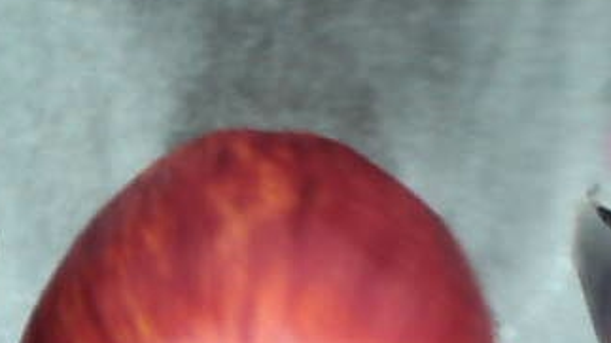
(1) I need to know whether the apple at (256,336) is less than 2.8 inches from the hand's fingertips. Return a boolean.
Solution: true
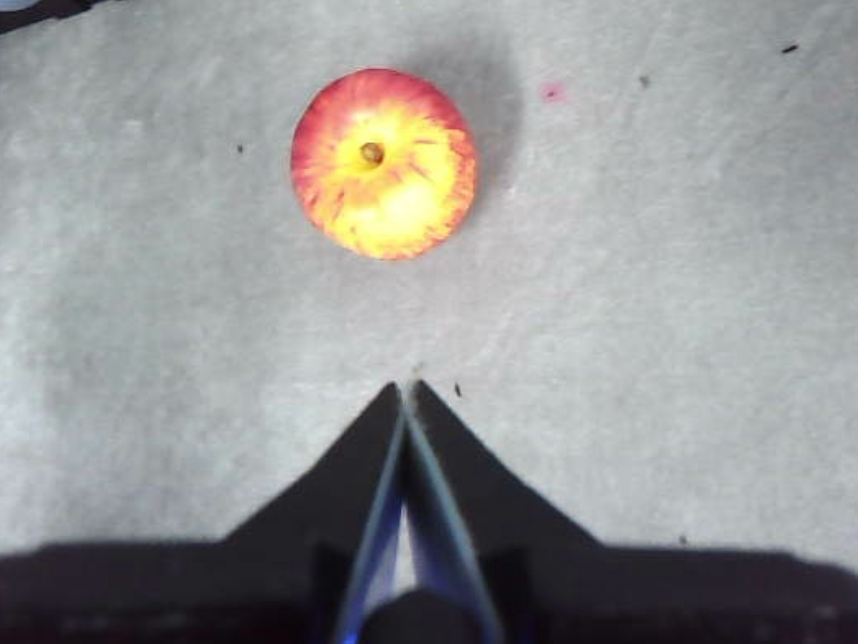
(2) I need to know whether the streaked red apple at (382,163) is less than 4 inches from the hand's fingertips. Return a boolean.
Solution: false
